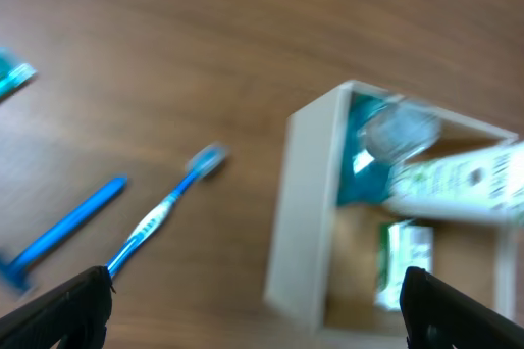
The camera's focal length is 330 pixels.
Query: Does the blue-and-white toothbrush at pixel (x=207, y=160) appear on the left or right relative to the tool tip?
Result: left
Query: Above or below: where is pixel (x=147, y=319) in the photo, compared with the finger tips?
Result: below
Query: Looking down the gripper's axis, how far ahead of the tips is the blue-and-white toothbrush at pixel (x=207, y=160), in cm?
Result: 19.5cm
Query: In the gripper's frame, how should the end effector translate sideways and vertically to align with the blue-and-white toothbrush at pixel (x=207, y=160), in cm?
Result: 4.5cm left, 5.3cm down
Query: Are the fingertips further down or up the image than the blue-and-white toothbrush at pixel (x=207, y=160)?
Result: down
